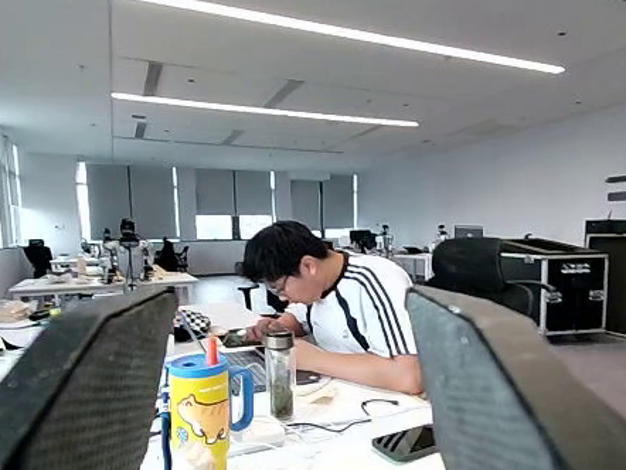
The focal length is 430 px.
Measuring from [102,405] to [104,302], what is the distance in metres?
0.02

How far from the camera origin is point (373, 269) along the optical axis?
3.979 feet

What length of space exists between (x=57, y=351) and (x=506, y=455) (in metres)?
0.07

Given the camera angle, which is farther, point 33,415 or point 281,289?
point 281,289

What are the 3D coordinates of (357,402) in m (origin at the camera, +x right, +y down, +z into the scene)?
(0.102, 0.385, 0.962)

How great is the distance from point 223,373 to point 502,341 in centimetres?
58.4

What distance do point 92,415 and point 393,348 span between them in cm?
105.4

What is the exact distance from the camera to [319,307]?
1.35 meters

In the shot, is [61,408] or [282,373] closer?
[61,408]

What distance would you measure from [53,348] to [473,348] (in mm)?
64

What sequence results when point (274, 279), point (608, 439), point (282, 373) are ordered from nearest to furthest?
1. point (608, 439)
2. point (282, 373)
3. point (274, 279)

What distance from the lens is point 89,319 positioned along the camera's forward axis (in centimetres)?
6.8

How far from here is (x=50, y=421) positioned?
5.4 cm

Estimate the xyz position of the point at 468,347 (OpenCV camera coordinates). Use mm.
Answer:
(24, 18, 67)

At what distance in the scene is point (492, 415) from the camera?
0.06 m

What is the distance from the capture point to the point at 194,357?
630 mm

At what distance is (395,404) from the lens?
95.1 centimetres

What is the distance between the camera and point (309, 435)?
80.7 cm

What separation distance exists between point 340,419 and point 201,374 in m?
0.42

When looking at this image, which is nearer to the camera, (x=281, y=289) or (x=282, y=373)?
(x=282, y=373)

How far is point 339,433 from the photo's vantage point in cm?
81.0

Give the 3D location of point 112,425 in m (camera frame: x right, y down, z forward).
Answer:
(-0.034, 0.032, 0.068)

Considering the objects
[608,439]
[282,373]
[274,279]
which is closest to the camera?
[608,439]
